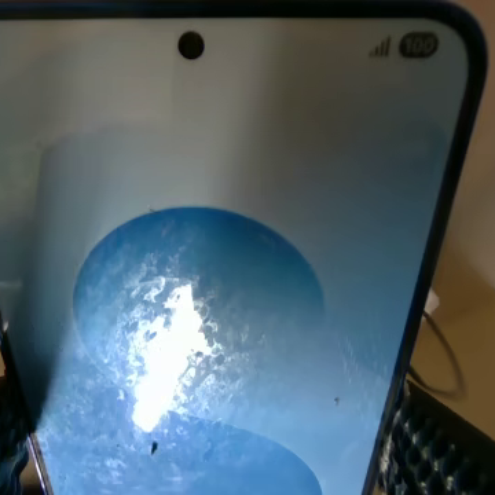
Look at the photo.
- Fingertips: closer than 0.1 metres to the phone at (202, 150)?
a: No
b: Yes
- b
